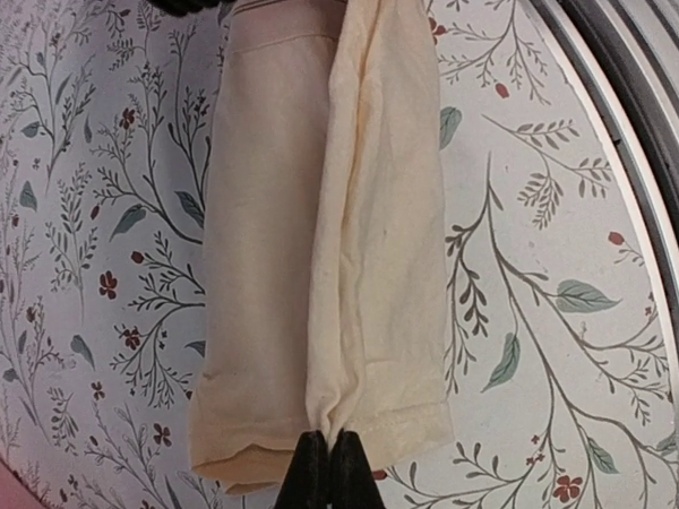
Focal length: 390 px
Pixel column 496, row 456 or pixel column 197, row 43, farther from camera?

pixel column 197, row 43

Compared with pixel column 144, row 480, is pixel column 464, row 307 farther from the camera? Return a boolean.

false

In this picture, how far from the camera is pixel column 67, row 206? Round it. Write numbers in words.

twenty-one centimetres

